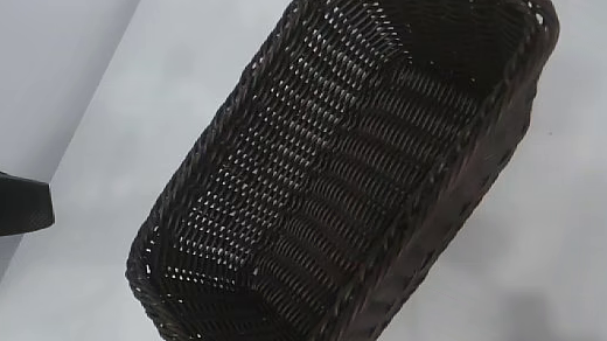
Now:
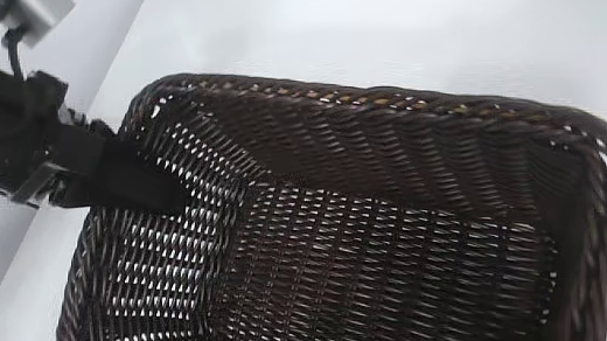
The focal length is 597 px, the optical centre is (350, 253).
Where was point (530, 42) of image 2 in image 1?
hidden
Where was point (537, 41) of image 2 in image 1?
hidden
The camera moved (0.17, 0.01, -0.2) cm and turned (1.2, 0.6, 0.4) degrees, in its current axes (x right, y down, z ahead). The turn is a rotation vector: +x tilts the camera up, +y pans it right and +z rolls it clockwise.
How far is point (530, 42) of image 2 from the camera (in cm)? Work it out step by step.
Match in image 1: hidden, so can't triangulate
Depth by eye ≈ 44.8 cm
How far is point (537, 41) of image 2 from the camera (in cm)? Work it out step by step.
Match in image 1: hidden, so can't triangulate
Depth by eye ≈ 44.5 cm
